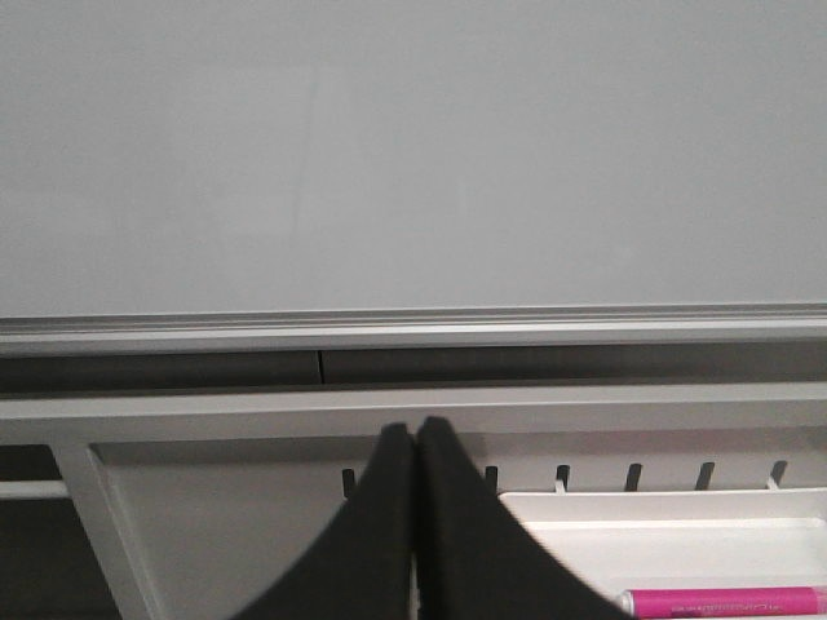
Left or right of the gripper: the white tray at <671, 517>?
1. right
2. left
1
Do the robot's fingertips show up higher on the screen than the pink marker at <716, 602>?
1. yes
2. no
1
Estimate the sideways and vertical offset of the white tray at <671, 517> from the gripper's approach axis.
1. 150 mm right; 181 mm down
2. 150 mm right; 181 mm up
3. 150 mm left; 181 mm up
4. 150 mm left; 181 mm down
1
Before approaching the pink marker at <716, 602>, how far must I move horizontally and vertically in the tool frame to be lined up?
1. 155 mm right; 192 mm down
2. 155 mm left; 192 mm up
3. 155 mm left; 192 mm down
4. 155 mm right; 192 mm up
1
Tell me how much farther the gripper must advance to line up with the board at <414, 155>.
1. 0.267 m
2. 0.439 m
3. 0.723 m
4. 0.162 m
4
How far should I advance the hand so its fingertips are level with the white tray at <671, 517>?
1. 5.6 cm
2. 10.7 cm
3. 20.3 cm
3
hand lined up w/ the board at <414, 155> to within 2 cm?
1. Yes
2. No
2
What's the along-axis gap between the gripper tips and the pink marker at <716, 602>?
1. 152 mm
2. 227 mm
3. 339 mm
1
